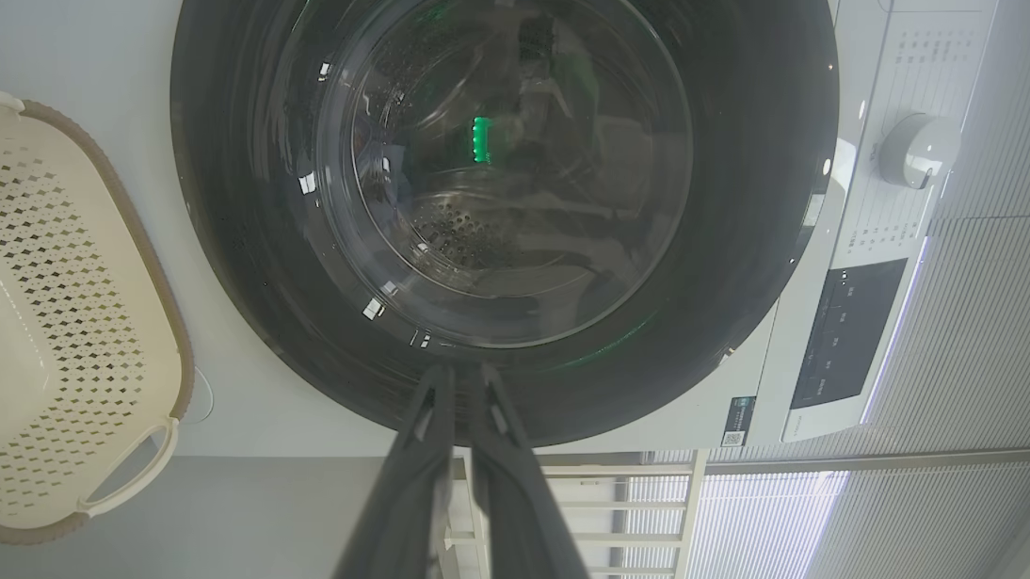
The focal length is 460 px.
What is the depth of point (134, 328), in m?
0.455
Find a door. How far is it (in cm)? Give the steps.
Position in the image: (249, 249)
Edges: (186, 205), (810, 205)
Span in pixels = 810 − 186 = 624 px
True span ≈ 51.2 cm
Depth = focal length × true span ÷ span in pixels = 460 × 51.2 ÷ 624 = 37.7 cm
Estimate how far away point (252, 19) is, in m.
0.342
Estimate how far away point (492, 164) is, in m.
0.418
